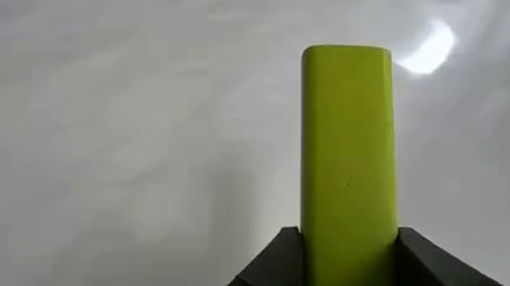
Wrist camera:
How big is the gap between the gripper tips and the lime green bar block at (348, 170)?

24 millimetres

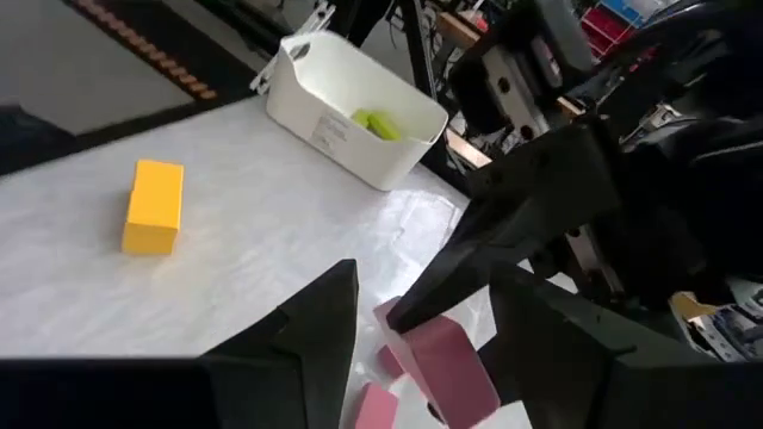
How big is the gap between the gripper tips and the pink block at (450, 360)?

23 millimetres

